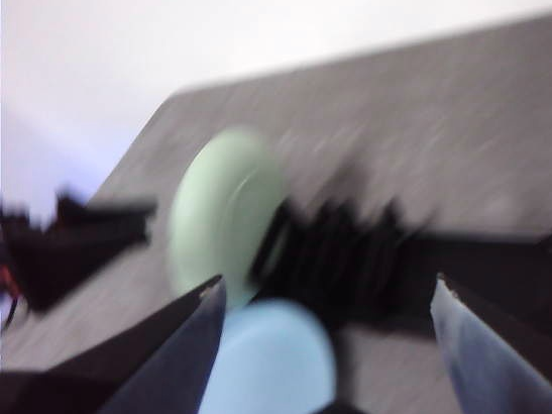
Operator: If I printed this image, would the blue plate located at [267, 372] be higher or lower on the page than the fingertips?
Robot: The blue plate located at [267, 372] is lower in the image.
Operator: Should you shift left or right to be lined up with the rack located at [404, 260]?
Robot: Right.
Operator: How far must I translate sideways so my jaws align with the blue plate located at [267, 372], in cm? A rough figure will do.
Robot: That's 7 cm to the left.
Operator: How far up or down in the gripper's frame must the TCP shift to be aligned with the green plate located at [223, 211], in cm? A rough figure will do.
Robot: Shift 9 cm down.
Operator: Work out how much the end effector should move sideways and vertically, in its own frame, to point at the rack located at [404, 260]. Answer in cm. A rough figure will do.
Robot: Go 8 cm to the right and 16 cm down.
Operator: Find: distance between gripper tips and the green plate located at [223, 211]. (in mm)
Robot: 301 mm, roughly.
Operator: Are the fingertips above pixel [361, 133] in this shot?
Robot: No.
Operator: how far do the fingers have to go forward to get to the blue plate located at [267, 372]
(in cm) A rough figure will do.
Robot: About 26 cm.
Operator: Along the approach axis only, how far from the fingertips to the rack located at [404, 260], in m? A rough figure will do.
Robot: 0.30 m or so.
